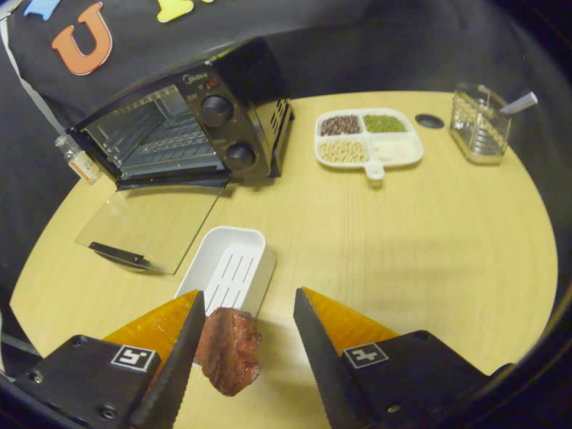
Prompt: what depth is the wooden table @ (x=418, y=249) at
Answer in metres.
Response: It's about 0.215 m away.

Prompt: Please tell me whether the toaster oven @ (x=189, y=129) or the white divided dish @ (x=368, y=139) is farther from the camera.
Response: That would be the toaster oven.

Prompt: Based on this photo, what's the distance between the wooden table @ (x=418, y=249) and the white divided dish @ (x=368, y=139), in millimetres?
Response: Best guess: 195 mm.

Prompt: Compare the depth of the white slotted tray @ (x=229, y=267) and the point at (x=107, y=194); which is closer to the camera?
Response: It's the white slotted tray @ (x=229, y=267).

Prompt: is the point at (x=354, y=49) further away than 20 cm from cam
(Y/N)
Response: Y.

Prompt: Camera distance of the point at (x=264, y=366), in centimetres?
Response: That's 16.9 cm.

